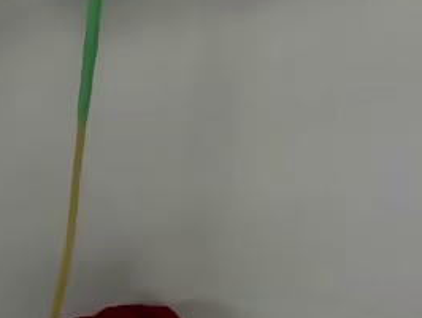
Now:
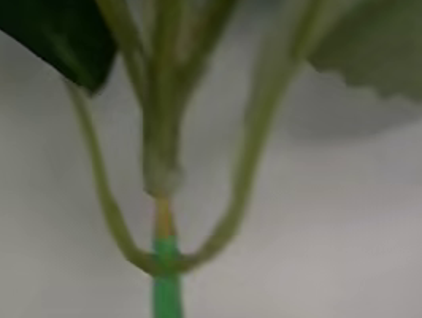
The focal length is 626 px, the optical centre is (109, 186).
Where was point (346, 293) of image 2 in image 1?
[198, 58]
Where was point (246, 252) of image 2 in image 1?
[153, 31]
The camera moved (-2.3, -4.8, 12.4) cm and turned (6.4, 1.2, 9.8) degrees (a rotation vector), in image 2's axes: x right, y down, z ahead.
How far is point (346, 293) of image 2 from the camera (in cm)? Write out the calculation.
Match in image 1: (198, 58)
Lens distortion: small
Without the rotation = (198, 58) rotated by (-6.4, -1.2, -9.8) degrees = (167, 118)
Parallax in x = 167 − 346 = -179 px
Pixels from centre = 167 − 109 = 58 px
Depth = (focal length × move right − pixels from centre × move ahead) ÷ parallax = (626 × (-2.3) − 58 × 12.4) ÷ (-179) = (-1439.8 − 719.2) ÷ (-179) = -2159 ÷ (-179) = 12.1 cm
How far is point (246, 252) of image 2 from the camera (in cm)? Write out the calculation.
Match in image 1: (153, 31)
Lens distortion: small
Without the rotation = (153, 31) rotated by (-6.4, -1.2, -9.8) degrees = (119, 99)
Parallax in y = 99 − 252 = -153 px
Pixels from centre = 99 − 186 = -87 px
Depth = (focal length × move down − pixels from centre × move ahead) ÷ parallax = (626 × (-4.8) − (-87) × 12.4) ÷ (-153) = (-3004.8 − (-1078.8)) ÷ (-153) = -1926 ÷ (-153) = 12.6 cm
